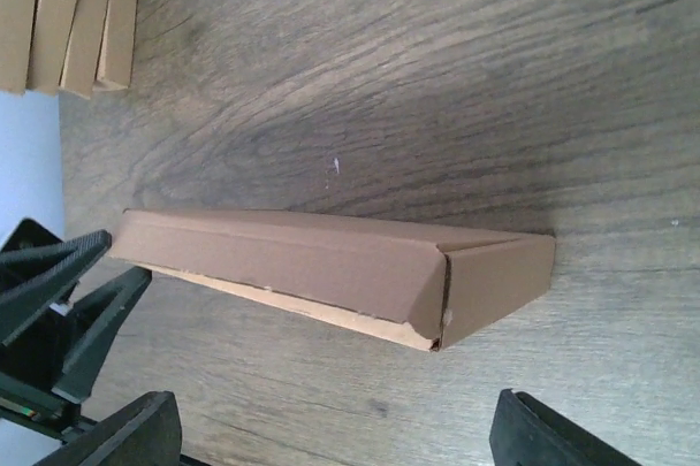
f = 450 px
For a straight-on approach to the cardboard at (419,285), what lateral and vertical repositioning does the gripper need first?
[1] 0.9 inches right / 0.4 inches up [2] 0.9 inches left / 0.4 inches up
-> 1
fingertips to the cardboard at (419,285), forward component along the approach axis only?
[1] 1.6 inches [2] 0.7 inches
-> 1
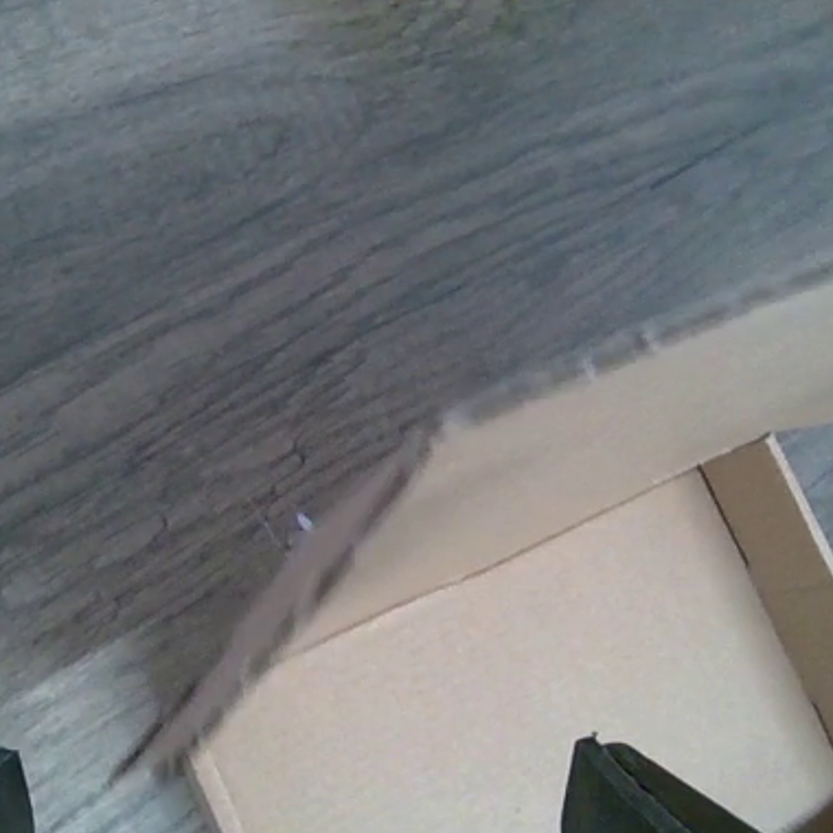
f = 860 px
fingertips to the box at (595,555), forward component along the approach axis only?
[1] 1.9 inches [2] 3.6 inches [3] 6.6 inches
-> 3
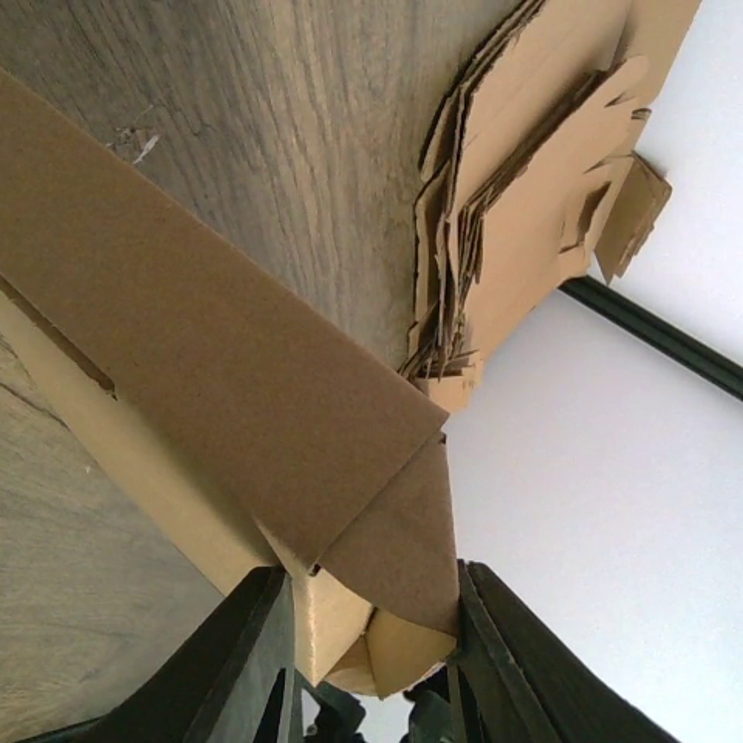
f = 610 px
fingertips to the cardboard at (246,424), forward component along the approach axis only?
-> 0.3 inches
